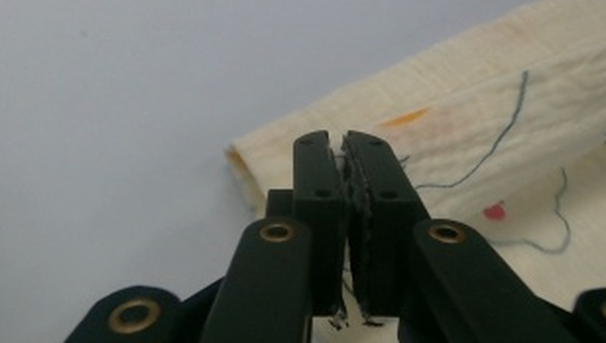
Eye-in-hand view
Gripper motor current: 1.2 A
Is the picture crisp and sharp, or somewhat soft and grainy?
Somewhat soft and grainy
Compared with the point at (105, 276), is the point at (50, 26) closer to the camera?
No.
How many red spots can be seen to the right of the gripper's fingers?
There is one red spot.
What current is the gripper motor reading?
The gripper motor current is 1.2 A.
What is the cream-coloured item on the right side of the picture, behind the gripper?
It is a piece of thin fabric with a printed or drawn pattern.
